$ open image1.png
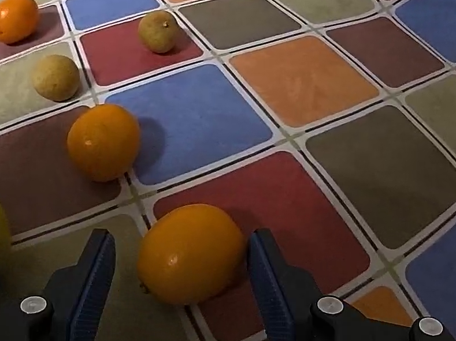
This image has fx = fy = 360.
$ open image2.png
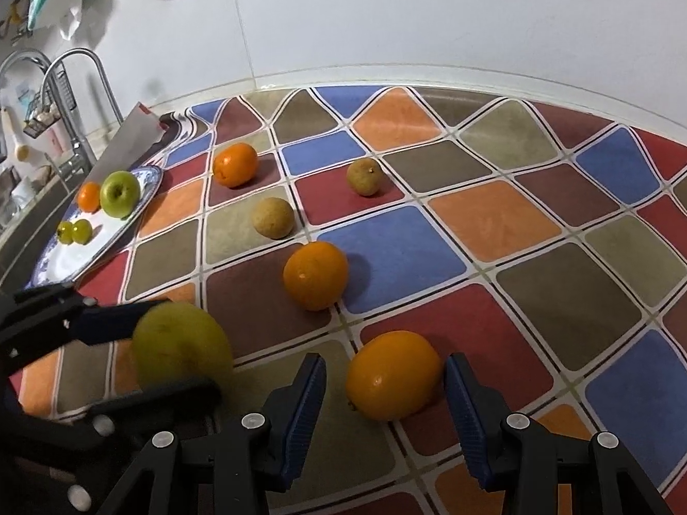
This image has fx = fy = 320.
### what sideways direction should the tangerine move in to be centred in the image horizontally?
Right.

